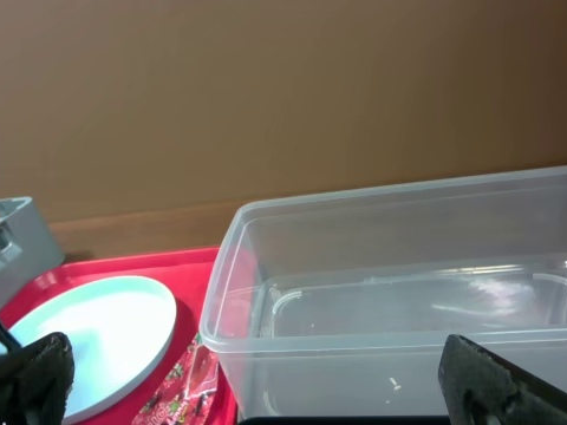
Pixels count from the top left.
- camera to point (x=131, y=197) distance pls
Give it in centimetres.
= 63.7
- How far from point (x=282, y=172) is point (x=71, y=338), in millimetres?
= 370
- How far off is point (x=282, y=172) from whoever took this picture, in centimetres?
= 60.7
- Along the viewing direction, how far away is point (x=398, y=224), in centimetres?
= 36.3
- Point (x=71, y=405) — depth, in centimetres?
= 29.3
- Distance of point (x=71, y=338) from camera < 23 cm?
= No.
